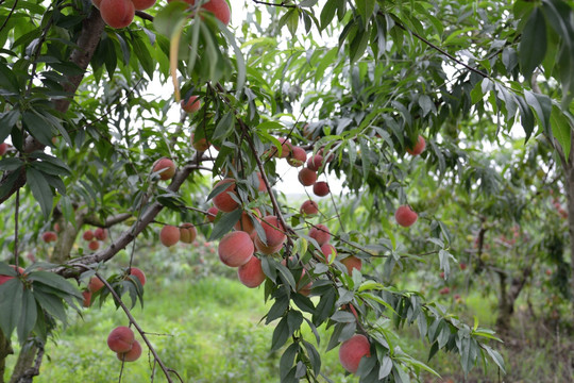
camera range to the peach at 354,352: 1.23 meters.
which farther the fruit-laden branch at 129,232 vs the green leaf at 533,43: The fruit-laden branch.
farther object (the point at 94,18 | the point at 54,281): The point at 94,18.
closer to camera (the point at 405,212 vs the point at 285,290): The point at 285,290.
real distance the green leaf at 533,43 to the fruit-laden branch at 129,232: 1.27 meters.
